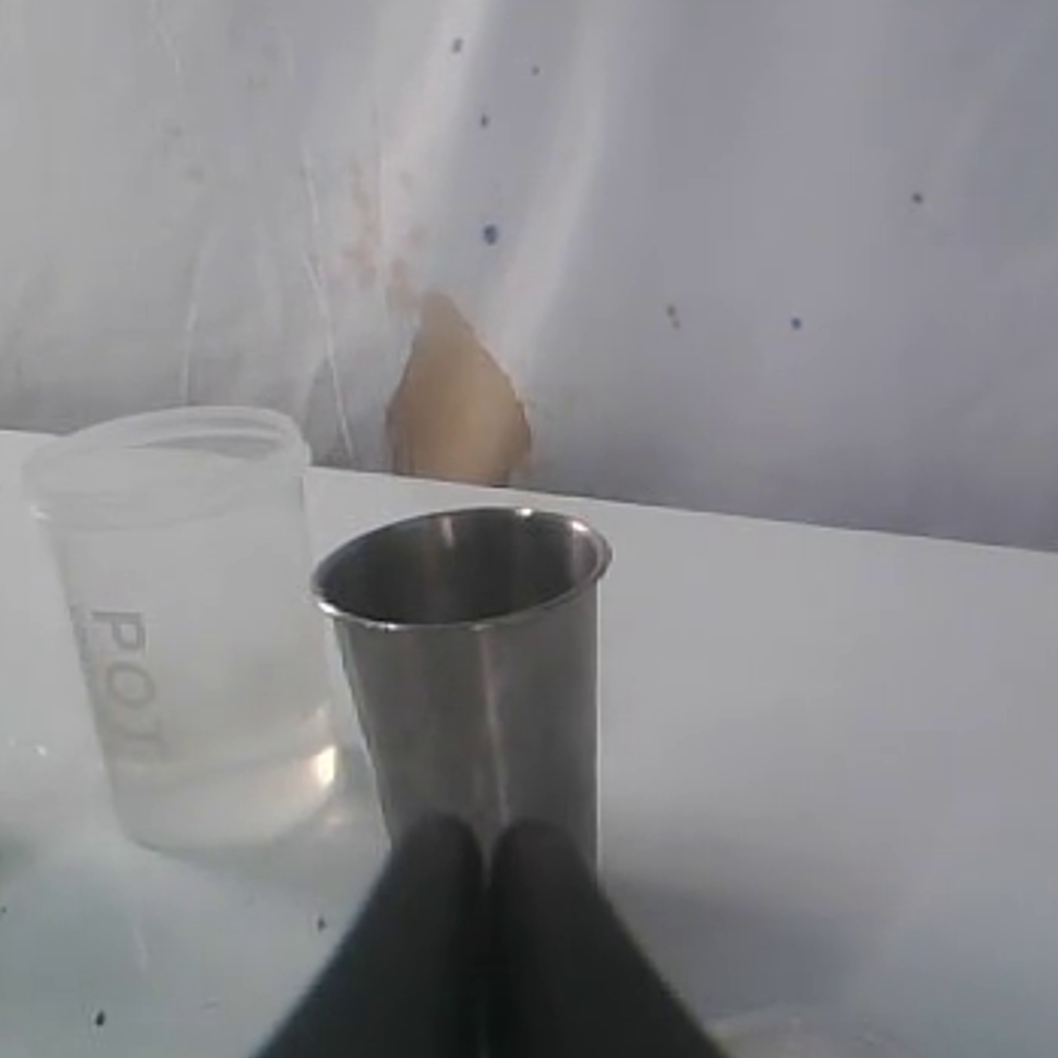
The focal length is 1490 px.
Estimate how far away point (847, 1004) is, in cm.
42.7
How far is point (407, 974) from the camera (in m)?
0.091
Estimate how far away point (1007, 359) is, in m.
0.778
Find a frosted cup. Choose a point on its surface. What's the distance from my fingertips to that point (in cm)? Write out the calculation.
Where the fingertips would meet: pixel (482, 988), depth ≈ 12.0 cm
Frosted cup: pixel (174, 510), depth ≈ 49.2 cm
Ahead = object depth - fingertip depth = 49.2 - 12.0 = 37.2 cm
Right of the fingertips ≈ -9.6 cm
Down from the fingertips ≈ -5.3 cm
Straight-line distance = sqrt(ahead^2 + right^2 + down^2) = sqrt(37.2^2 + (-9.6)^2 + (-5.3)^2) = 38.8 cm
